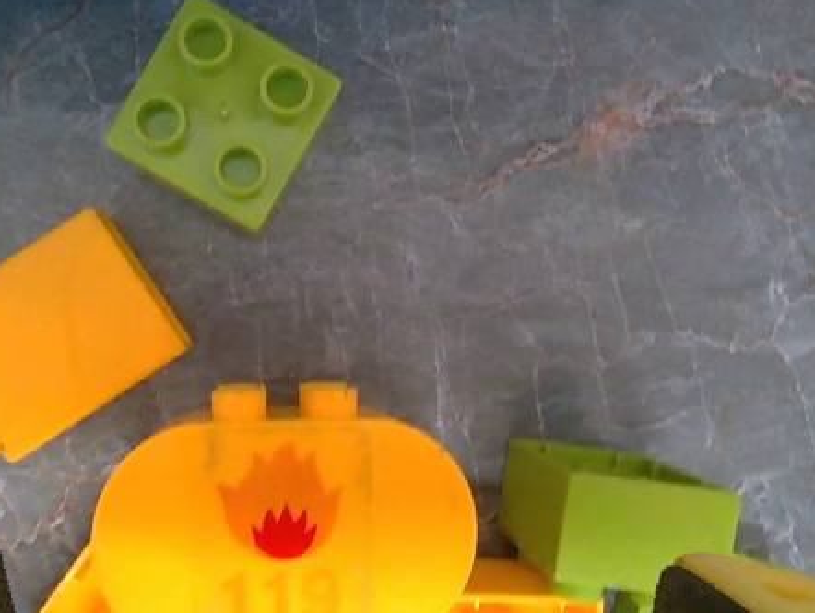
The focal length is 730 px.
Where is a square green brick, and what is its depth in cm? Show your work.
Pixel: (227, 106)
Edges: (145, 67), (301, 158)
Apparent size = √((301 − 145)² + (158 − 67)²) = 181 px
True size ≈ 3.2 cm
Depth = focal length × true size / apparent size = 730 × 3.2 / 181 = 12.9 cm
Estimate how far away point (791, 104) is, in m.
0.16
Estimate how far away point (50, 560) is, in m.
0.15
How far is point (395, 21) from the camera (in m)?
0.15
